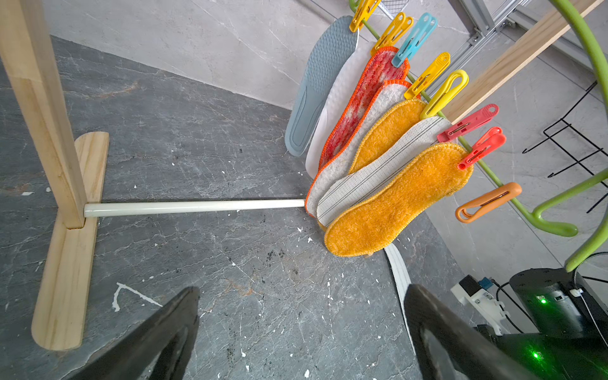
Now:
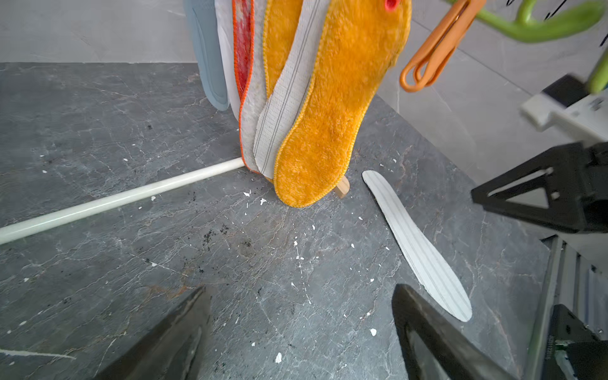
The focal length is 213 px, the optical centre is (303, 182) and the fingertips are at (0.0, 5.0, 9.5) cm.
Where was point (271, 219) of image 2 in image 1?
[314, 257]
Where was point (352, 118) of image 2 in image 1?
[409, 214]
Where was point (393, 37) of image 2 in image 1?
[455, 182]
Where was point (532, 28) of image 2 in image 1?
[540, 221]
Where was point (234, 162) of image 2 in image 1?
[297, 202]
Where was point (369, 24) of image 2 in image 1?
[444, 170]
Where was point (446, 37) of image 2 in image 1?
[493, 202]
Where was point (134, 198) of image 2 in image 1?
[228, 208]
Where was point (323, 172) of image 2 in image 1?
[371, 239]
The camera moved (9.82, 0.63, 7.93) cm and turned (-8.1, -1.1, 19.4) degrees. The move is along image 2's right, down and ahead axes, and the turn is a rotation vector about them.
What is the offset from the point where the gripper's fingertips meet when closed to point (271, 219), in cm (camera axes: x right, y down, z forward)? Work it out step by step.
Same point in image 1: (314, 257)
Lens distortion: small
Without the rotation = (314, 257) rotated by (8.1, 1.1, -19.4) degrees = (336, 217)
Disparity in x = 336 − 271 = 65 px
Pixels from centre = 336 − 303 = 33 px
Depth = (focal length × move right − pixels from centre × move ahead) ÷ disparity = (213 × 9.82 − 33 × 7.93) ÷ 65 = (2091.66 − 261.69) ÷ 65 = 1829.97 ÷ 65 = 28.2 cm
Right of the camera ≈ -4.2 cm
Down from the camera ≈ 4.6 cm
From the fingertips = (right, down, depth) − fingertips = (-4.2, 4.6, 28.2) − (0.0, 5.0, 9.5) = (-4.2, -0.4, 18.7) cm
Between the fingers? no
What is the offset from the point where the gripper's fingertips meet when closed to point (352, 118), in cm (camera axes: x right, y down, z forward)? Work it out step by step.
Same point in image 1: (409, 214)
Lens distortion: small
Without the rotation = (409, 214) rotated by (8.1, 1.1, -19.4) degrees = (414, 146)
Disparity in x = 414 − 352 = 62 px
Pixels from centre = 414 − 303 = 111 px
Depth = (focal length × move right − pixels from centre × move ahead) ÷ disparity = (213 × 9.82 − 111 × 7.93) ÷ 62 = (2091.66 − 880.23) ÷ 62 = 1211.43 ÷ 62 = 19.5 cm
Right of the camera ≈ 4.5 cm
Down from the camera ≈ -5.4 cm
From the fingertips = (right, down, depth) − fingertips = (4.5, -5.4, 19.5) − (0.0, 5.0, 9.5) = (4.5, -10.4, 10.0) cm
Between the fingers? no
